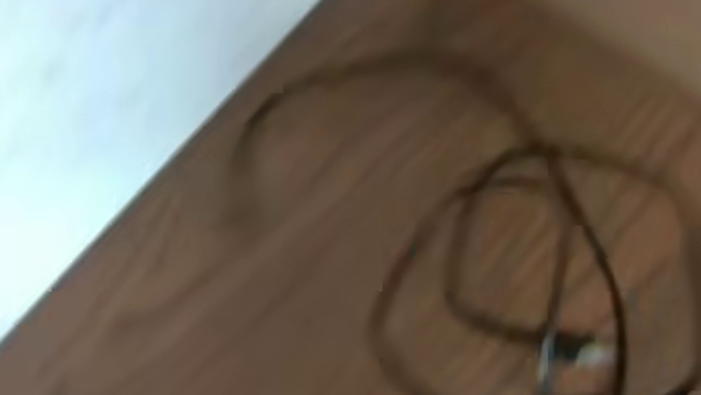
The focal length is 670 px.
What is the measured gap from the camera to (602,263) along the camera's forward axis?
0.421 m

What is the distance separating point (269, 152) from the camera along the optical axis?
20.96 inches

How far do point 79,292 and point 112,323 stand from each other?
1.66 inches

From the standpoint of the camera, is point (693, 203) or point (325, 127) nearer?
point (693, 203)

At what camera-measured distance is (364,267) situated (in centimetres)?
47.2

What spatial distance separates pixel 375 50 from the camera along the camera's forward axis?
538mm

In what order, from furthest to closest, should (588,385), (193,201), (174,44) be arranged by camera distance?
(193,201) → (174,44) → (588,385)

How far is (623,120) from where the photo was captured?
45.3 cm

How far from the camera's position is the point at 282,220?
19.94 inches

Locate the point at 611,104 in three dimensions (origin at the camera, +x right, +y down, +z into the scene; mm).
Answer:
(182, -65, 461)

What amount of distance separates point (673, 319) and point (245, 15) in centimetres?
37.4

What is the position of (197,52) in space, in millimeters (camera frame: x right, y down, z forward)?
(-111, -105, 518)

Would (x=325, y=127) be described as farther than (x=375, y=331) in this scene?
Yes

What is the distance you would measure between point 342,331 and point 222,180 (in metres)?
0.160

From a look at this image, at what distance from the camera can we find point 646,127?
17.58 inches

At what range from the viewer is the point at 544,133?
468 millimetres

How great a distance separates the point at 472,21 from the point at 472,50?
0.026 m
